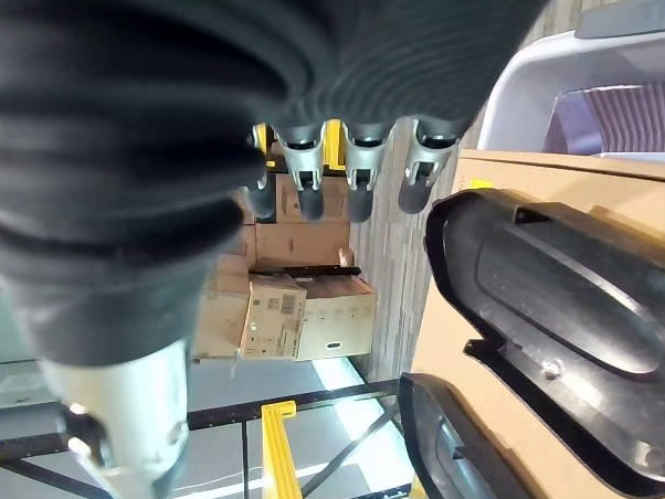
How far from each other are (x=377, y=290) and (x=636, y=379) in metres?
1.43

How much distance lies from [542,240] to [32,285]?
285mm

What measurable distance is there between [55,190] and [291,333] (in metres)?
1.54

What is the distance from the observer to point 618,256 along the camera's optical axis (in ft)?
0.70

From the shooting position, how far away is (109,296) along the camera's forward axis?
0.06 meters

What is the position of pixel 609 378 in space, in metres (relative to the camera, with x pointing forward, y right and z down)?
(0.223, 0.173, 0.081)

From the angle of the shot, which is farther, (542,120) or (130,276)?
(542,120)

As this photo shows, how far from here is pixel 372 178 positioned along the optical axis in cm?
17.4

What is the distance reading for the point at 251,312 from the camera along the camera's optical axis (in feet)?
4.80

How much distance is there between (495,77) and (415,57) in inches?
0.96

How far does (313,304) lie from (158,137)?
1502 millimetres

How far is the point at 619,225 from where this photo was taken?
234mm

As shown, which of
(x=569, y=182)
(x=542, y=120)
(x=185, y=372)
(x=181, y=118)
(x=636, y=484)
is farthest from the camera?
(x=542, y=120)

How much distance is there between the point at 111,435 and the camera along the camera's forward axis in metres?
0.07

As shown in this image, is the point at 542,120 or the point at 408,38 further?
the point at 542,120

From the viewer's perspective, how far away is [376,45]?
0.223 feet

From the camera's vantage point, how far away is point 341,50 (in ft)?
0.22

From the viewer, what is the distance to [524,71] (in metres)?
0.39

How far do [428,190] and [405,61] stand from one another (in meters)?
0.10

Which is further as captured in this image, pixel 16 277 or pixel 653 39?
pixel 653 39

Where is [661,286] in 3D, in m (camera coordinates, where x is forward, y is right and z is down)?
(0.193, 0.174, 0.020)

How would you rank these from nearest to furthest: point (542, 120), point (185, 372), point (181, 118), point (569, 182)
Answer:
point (181, 118), point (185, 372), point (569, 182), point (542, 120)

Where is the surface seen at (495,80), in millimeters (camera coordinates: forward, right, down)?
(86, 37, -39)
